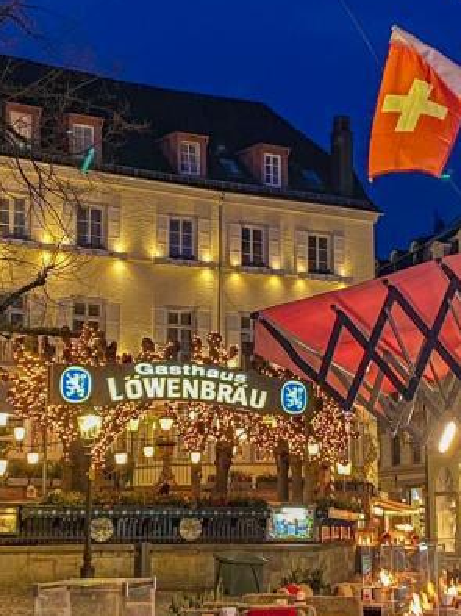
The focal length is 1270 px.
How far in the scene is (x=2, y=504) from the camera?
2760cm

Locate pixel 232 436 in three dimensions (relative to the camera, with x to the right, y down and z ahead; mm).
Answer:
(41, 3019, 29682)

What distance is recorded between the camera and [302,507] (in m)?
29.0

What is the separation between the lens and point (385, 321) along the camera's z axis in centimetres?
1268

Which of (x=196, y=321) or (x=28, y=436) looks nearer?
(x=28, y=436)

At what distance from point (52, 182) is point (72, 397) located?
9.18 meters

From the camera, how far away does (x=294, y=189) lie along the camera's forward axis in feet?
162

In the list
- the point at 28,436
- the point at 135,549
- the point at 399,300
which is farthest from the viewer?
the point at 28,436

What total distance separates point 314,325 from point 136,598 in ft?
27.3

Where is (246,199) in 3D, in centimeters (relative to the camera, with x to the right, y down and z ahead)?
(59, -409, 4772)

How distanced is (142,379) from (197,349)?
7864 millimetres

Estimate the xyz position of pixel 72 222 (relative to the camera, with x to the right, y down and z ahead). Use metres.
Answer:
(-5.42, -2.93, 43.73)

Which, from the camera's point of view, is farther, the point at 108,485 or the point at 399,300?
the point at 108,485

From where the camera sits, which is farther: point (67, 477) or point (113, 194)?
point (113, 194)

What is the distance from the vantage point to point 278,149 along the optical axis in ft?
161

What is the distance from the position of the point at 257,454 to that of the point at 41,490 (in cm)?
1206

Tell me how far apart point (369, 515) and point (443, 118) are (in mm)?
22444

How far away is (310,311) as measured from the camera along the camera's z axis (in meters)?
13.8

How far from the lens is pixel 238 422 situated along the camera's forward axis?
87.8 ft

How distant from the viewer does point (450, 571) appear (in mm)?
21235

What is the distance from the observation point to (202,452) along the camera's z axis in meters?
33.3

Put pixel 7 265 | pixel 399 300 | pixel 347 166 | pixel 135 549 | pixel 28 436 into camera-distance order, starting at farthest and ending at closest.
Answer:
pixel 347 166 → pixel 7 265 → pixel 28 436 → pixel 135 549 → pixel 399 300

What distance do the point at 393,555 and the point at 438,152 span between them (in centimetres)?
709
